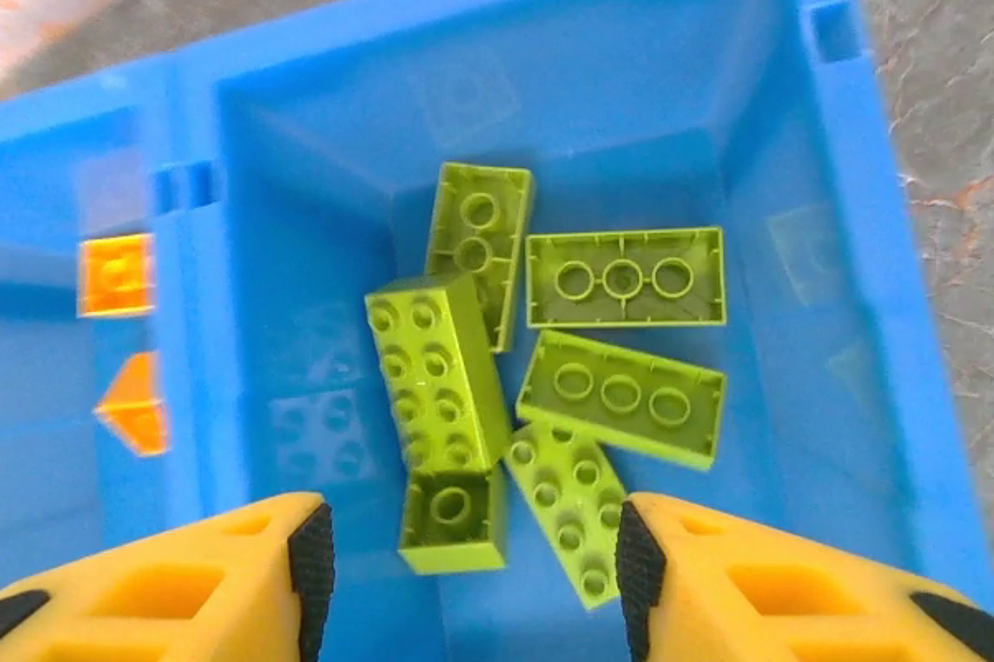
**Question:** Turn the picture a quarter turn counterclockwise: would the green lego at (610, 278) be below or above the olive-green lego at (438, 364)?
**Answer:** above

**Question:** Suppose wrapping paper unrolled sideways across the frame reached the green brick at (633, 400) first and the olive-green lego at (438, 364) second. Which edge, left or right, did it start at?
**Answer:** right

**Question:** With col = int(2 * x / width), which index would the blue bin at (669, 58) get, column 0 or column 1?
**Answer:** column 1

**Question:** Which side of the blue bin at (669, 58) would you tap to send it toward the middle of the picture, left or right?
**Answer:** right

